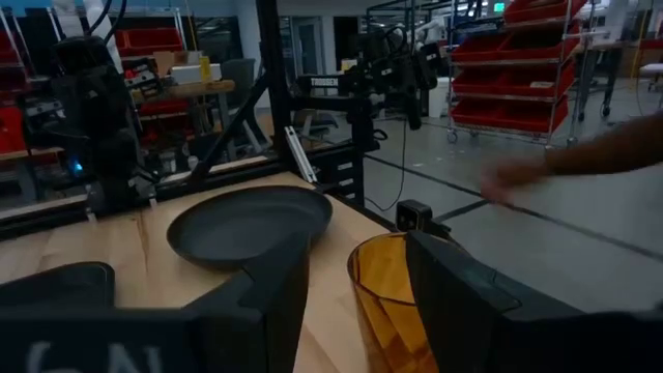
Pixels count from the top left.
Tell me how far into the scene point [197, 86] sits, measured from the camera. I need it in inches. About 85.8in.
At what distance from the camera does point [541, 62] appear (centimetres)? It's roughly 323.6cm from the lens.
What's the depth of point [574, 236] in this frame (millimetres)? Approximately 2097mm.
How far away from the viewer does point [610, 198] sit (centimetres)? Estimated at 255.2cm.
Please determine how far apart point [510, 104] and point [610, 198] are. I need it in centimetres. The distance is about 158.1cm.
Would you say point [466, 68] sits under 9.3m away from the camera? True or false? True.
